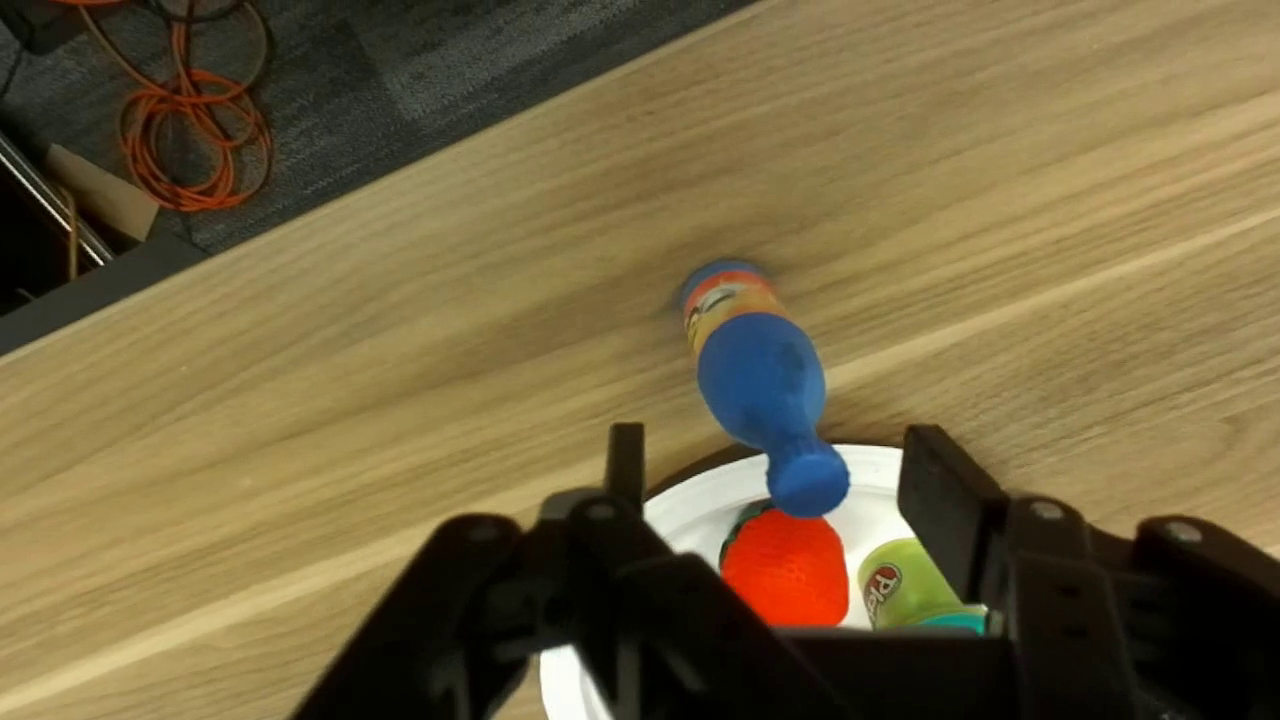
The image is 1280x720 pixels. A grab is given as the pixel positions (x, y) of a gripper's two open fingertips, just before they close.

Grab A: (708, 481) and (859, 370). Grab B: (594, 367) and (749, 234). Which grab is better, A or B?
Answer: A

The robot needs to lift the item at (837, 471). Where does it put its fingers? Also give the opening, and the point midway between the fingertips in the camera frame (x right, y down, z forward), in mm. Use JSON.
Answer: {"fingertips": [[683, 439], [851, 369]], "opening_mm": 44, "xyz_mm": [30, 10, 178]}

